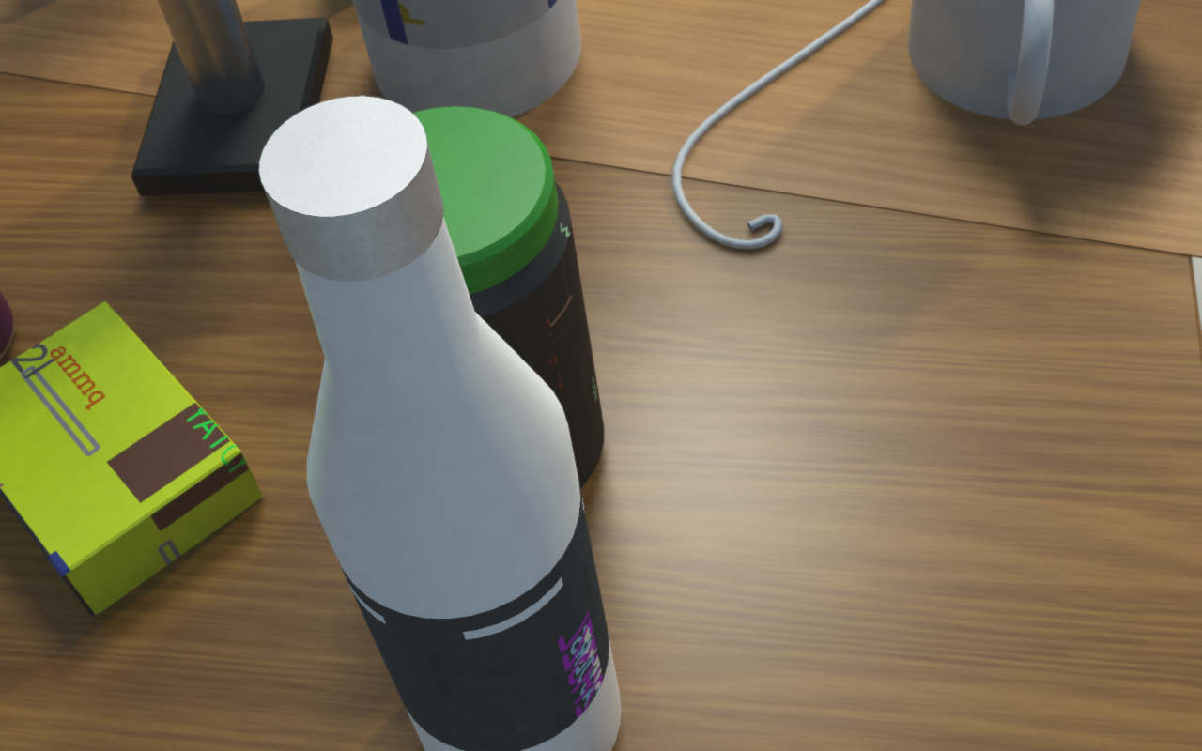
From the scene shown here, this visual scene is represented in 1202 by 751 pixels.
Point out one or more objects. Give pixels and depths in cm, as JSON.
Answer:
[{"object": "bottle", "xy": [438, 452], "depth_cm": 30.7}]

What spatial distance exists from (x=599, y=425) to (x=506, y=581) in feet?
0.518

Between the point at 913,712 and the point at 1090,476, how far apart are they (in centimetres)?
10.2

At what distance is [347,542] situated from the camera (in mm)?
326

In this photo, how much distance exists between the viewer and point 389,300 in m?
0.277

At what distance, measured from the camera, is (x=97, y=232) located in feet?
1.935

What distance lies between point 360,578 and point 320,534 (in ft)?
0.525

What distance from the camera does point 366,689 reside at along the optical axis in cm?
45.9

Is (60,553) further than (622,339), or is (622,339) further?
(622,339)

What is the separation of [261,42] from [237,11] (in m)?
0.049

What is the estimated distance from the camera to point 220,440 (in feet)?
1.597

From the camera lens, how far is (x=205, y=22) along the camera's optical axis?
0.566 m

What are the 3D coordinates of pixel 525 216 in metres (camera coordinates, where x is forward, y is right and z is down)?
(0.396, -0.020, -0.042)

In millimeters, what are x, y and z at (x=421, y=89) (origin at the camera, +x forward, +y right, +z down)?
(595, -71, -113)

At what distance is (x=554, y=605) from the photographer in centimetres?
35.6

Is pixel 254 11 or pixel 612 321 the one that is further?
pixel 254 11

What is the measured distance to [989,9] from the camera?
1.783ft

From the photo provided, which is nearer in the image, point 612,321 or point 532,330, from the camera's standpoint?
point 532,330
